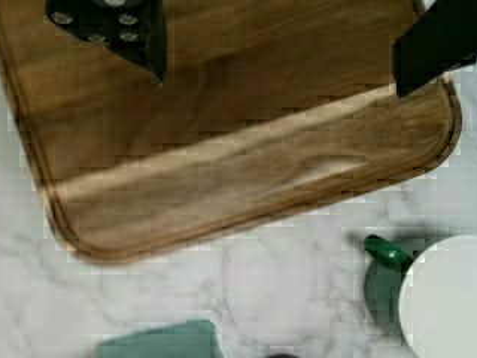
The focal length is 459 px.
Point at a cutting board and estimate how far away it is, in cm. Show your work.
Location: (222, 140)
Endpoints: (19, 132), (459, 132)
Apparent size = 459 − 19 = 440 px
True size ≈ 40.7 cm
Distance from the camera = focal length × true size / apparent size = 459 × 40.7 / 440 = 42.5 cm
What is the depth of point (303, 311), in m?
0.427
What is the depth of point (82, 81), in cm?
41.6
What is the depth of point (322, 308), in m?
0.427
